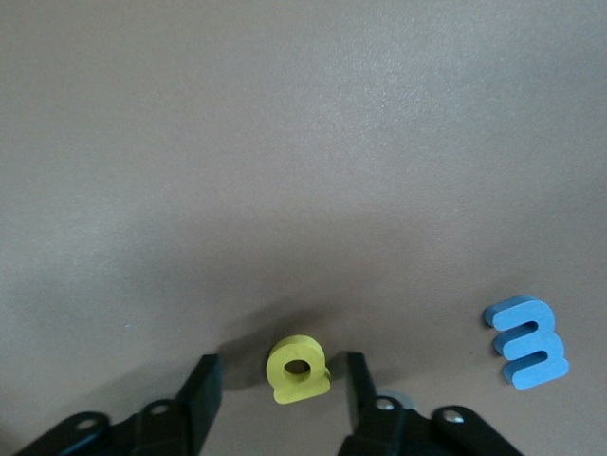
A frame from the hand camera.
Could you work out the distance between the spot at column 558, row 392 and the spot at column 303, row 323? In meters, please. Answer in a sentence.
Measured in 3D, the distance from the spot at column 558, row 392 to the spot at column 303, row 323 is 0.114 m.
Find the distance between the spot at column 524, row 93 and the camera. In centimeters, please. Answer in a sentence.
The spot at column 524, row 93 has a depth from the camera of 14.1 cm.
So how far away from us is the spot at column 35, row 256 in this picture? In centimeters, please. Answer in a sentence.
The spot at column 35, row 256 is at a depth of 15.1 cm.
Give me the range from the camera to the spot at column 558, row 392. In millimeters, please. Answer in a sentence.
The distance from the camera to the spot at column 558, row 392 is 158 mm.
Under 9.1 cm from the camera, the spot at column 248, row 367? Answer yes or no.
no
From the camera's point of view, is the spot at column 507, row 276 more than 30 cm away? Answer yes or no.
no
